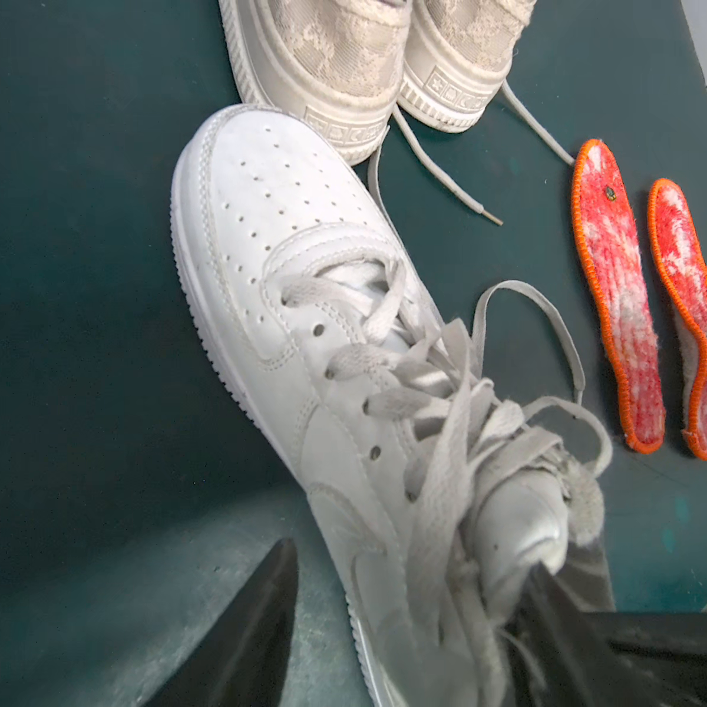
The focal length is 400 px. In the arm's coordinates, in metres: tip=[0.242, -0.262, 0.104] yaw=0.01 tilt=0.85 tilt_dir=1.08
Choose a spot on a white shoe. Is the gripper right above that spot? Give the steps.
White shoe: at (451, 496)
Where the gripper would land: (403, 569)
Error right in the image ≈ 0.003 m
Error up in the image ≈ 0.017 m
Image right, in the arm's axes = (cos(yaw), sin(yaw)) = (cos(0.01), sin(0.01)) = (1.000, 0.010)
Image up, in the arm's axes = (-sin(yaw), cos(yaw)) = (-0.010, 1.000)
Move = error right · image right + error up · image up = 0.003 · (1.000, 0.010) + 0.017 · (-0.010, 1.000) = (0.003, 0.017) m
New position = tip + move = (0.242, -0.262) + (0.003, 0.017) = (0.245, -0.245) m
Length of the move = √(0.003² + 0.017²) = 0.017 m
Lined up (within 0.02 m)? 0.017 < 0.02, so yes
